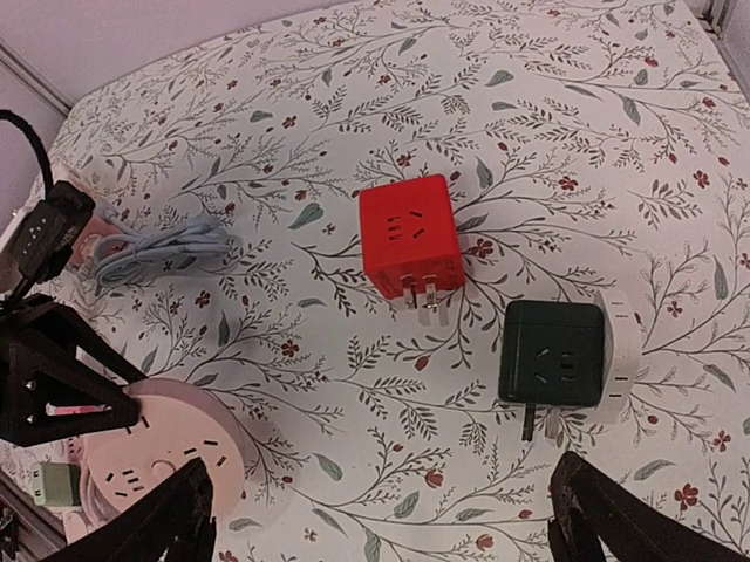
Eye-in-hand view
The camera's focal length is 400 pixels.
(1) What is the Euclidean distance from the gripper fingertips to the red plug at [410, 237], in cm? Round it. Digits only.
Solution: 17
